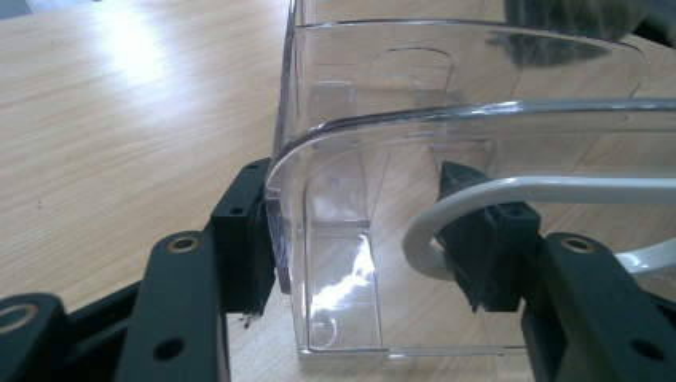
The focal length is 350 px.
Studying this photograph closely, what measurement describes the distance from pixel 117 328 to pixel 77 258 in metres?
0.16

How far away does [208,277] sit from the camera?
0.07 metres

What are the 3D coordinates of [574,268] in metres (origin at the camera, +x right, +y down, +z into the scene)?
(0.045, 0.015, 0.066)

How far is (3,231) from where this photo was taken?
201 mm

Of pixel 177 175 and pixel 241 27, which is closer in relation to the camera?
pixel 177 175

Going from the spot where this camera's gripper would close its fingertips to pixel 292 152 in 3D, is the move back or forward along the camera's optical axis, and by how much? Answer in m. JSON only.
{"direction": "back", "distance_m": 0.028}

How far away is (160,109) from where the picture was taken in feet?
0.93

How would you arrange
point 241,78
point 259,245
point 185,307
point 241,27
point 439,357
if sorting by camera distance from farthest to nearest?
point 241,27, point 241,78, point 439,357, point 259,245, point 185,307

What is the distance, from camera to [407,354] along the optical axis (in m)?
0.17

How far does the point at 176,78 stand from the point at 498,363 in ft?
1.07

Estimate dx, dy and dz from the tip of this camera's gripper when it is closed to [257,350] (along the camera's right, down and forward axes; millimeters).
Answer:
(-44, 83, 60)

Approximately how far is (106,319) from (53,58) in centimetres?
36.6

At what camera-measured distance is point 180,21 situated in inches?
15.10

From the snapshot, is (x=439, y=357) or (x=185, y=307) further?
(x=439, y=357)

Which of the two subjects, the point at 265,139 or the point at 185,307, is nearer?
the point at 185,307

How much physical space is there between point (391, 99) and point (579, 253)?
251 millimetres

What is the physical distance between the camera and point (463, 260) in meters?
0.09

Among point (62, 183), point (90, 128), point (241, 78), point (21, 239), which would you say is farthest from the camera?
point (241, 78)

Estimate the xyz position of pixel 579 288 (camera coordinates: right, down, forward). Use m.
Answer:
(0.042, 0.017, 0.060)

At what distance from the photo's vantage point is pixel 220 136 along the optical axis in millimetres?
265

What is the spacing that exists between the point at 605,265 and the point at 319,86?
27.8 cm

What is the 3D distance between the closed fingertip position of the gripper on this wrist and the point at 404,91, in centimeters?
22.6

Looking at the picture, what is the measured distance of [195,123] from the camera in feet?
0.90

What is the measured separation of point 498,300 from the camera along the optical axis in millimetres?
84

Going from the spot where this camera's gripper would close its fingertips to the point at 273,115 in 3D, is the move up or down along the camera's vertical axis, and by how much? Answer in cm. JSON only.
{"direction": "up", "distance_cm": 5.8}

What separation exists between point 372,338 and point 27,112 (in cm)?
31.0

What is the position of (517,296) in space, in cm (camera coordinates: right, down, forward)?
(4.4, 2.6, 8.4)
